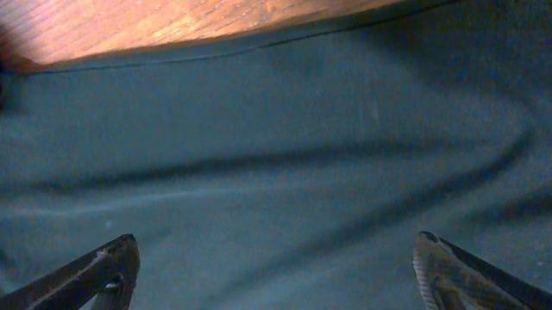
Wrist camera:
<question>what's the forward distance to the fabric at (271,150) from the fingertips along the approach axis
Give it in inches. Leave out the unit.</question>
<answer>4.1</answer>
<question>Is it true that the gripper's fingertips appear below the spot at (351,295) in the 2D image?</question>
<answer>no</answer>
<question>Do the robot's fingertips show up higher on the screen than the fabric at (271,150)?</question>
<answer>no</answer>
